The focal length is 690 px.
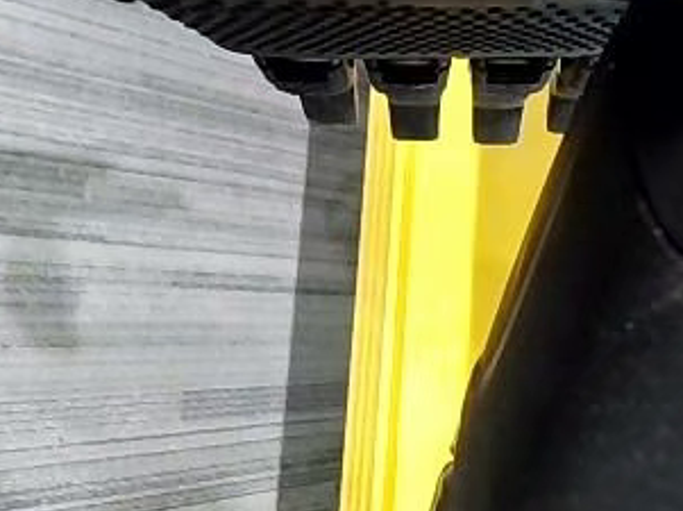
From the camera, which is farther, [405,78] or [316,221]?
[316,221]

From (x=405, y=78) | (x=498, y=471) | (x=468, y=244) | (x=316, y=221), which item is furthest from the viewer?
(x=316, y=221)

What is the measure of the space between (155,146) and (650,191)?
0.62 meters

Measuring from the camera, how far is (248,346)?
0.71 metres

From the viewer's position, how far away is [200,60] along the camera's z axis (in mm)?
655

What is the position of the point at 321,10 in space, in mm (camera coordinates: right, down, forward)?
(-2, -29, 81)

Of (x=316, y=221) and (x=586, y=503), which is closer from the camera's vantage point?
(x=586, y=503)

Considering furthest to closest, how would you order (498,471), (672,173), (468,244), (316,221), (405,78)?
(316,221)
(468,244)
(405,78)
(498,471)
(672,173)

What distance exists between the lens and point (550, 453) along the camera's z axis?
0.07 m

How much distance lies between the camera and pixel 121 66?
0.62 m

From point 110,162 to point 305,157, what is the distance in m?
0.19

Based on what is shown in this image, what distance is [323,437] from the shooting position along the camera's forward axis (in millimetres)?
768

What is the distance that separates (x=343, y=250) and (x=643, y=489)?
696 mm

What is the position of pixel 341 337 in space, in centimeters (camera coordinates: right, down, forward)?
(0.4, 8.8, 77.0)

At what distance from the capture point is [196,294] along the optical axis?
674 millimetres

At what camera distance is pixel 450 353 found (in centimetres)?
58.1

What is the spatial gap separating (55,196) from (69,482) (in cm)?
23.2

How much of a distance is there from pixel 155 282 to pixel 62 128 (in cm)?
15.0

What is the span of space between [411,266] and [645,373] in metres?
0.49

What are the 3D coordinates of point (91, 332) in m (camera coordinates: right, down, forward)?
(-0.200, 0.061, 0.627)

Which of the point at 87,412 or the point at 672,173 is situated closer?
the point at 672,173

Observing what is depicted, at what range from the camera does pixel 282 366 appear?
28.87 inches

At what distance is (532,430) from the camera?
0.234ft
